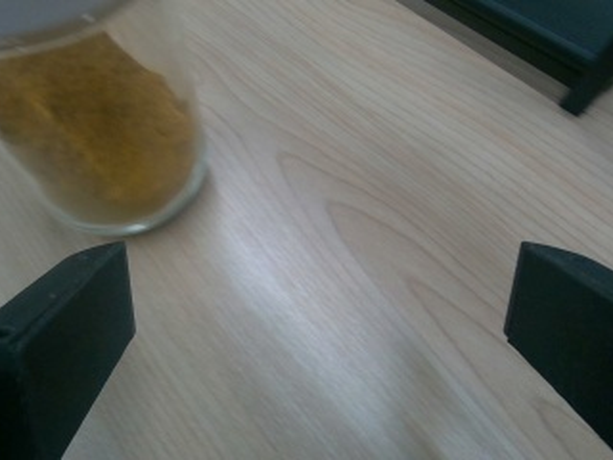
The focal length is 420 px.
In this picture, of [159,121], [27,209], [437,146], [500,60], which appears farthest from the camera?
[500,60]

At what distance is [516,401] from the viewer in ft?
0.385

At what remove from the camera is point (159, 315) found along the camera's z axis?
0.124 metres

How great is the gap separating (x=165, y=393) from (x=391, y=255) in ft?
0.262

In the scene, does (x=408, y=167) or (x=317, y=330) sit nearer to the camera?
(x=317, y=330)

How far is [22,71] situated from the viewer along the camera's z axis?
82 millimetres

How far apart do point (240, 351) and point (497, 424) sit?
0.072 meters

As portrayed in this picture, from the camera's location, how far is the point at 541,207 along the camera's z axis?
0.149m

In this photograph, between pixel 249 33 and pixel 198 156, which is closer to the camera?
pixel 198 156

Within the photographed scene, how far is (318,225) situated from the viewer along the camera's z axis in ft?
0.465

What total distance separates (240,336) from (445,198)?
0.279ft

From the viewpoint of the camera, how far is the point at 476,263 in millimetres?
138

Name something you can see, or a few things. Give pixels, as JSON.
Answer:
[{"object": "glass jar", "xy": [102, 144]}]

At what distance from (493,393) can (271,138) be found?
112 millimetres

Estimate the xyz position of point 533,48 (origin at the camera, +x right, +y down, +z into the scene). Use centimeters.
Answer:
(9.5, -7.6, 18.0)

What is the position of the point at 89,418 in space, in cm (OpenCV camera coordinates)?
(-5.8, 5.1, 10.8)

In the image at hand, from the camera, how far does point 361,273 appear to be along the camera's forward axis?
0.134 metres

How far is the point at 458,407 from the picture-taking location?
0.380 feet
